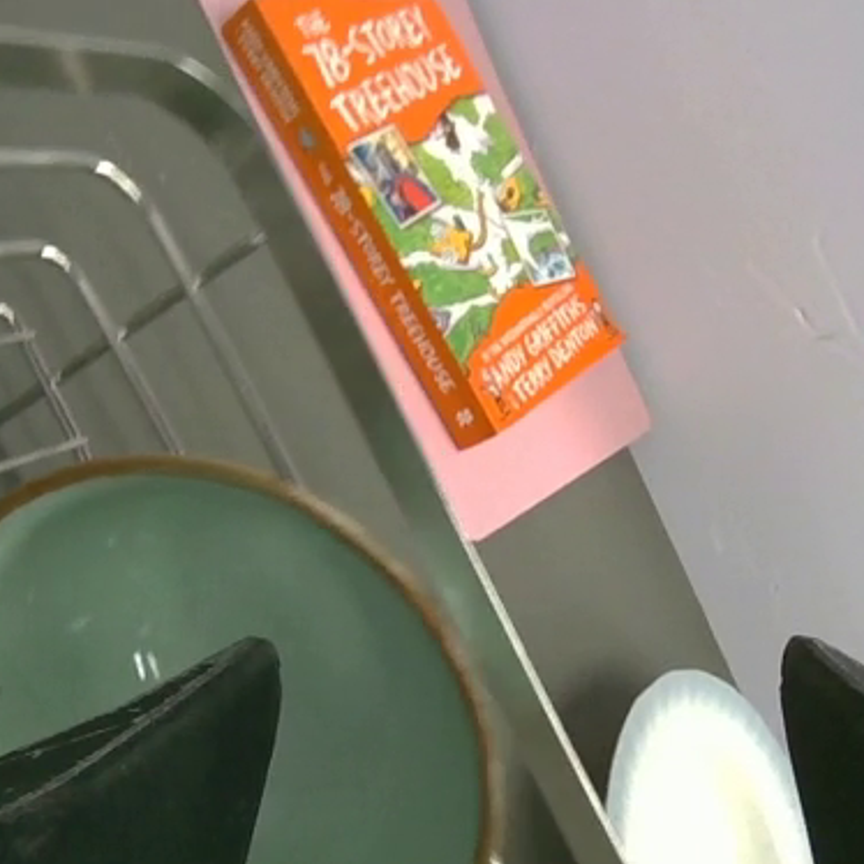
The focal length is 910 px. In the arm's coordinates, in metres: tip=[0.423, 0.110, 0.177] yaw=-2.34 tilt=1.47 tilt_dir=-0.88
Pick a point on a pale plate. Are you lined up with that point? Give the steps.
Pale plate: at (703, 800)
Going straight down, the gripper lands at: (447, 688)
Offset right in the picture ≈ 0.294 m
Offset up in the picture ≈ 0.063 m, ignoring height (the point only appears below the landing spot because of the viewpoint)
Picture right, in the arm's axes = (cos(yaw), sin(yaw)) = (cos(-2.34), sin(-2.34)) = (-0.696, -0.718)
Picture up, in the arm's axes = (-sin(yaw), cos(yaw)) = (0.718, -0.696)
Move = offset right × picture right + offset up × picture up = 0.294 × (-0.696, -0.718) + 0.063 × (0.718, -0.696) = (-0.159, -0.255) m
Goal = tip + move = (0.423, 0.110) + (-0.159, -0.255) = (0.264, -0.145) m
Length of the move = √((-0.159)² + (-0.255)²) = 0.301 m
Lined up (within 0.02 m)? 0.301 ≥ 0.02, so no
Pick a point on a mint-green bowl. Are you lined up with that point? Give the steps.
Mint-green bowl: at (114, 574)
Going straight down, the gripper lands at: (447, 688)
Offset right in the picture ≈ -0.041 m
Offset up in the picture ≈ 0.024 m
Picture right, in the arm's axes = (cos(yaw), sin(yaw)) = (cos(-2.34), sin(-2.34)) = (-0.696, -0.718)
Picture up, in the arm's axes = (-sin(yaw), cos(yaw)) = (0.718, -0.696)
Move = offset right × picture right + offset up × picture up = -0.041 × (-0.696, -0.718) + 0.024 × (0.718, -0.696) = (0.046, 0.013) m
Goal = tip + move = (0.423, 0.110) + (0.046, 0.013) = (0.469, 0.123) m
Length of the move = √(0.046² + 0.013²) = 0.048 m
Lined up (within 0.02 m)? 0.048 ≥ 0.02, so no
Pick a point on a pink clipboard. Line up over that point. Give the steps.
Pink clipboard: at (493, 481)
Going straight down, the gripper lands at: (447, 688)
Offset right in the picture ≈ 0.143 m
Offset up in the picture ≈ 0.182 m
Picture right, in the arm's axes = (cos(yaw), sin(yaw)) = (cos(-2.34), sin(-2.34)) = (-0.696, -0.718)
Picture up, in the arm's axes = (-sin(yaw), cos(yaw)) = (0.718, -0.696)
Move = offset right × picture right + offset up × picture up = 0.143 × (-0.696, -0.718) + 0.182 × (0.718, -0.696) = (0.031, -0.229) m
Goal = tip + move = (0.423, 0.110) + (0.031, -0.229) = (0.454, -0.119) m
Length of the move = √(0.031² + (-0.229)²) = 0.231 m
Lined up already (within 0.02 m)? 0.231 ≥ 0.02, so no
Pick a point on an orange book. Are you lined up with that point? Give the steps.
Orange book: at (363, 79)
Going straight down, the gripper lands at: (447, 688)
Offset right in the picture ≈ 0.019 m, ignoring height (the point only appears left of the landing spot because of the viewpoint)
Offset up in the picture ≈ 0.312 m
Picture right, in the arm's axes = (cos(yaw), sin(yaw)) = (cos(-2.34), sin(-2.34)) = (-0.696, -0.718)
Picture up, in the arm's axes = (-sin(yaw), cos(yaw)) = (0.718, -0.696)
Move = offset right × picture right + offset up × picture up = 0.019 × (-0.696, -0.718) + 0.312 × (0.718, -0.696) = (0.211, -0.231) m
Goal = tip + move = (0.423, 0.110) + (0.211, -0.231) = (0.634, -0.121) m
Length of the move = √(0.211² + (-0.231)²) = 0.313 m
Lined up (within 0.02 m)? 0.313 ≥ 0.02, so no
